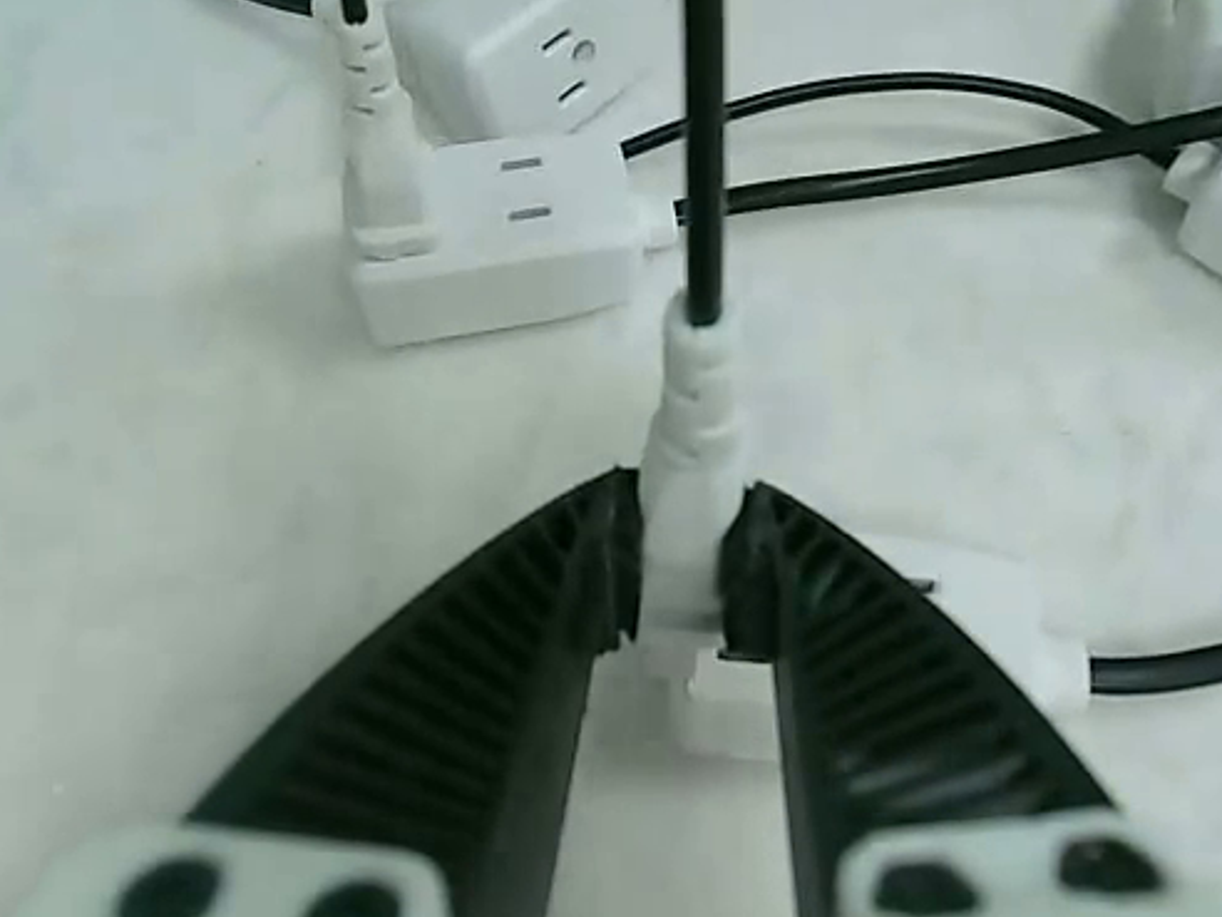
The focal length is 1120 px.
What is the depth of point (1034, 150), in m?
0.20
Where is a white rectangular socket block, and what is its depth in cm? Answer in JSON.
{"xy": [540, 224], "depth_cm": 18.1}
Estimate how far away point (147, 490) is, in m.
0.18
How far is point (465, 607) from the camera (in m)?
0.11
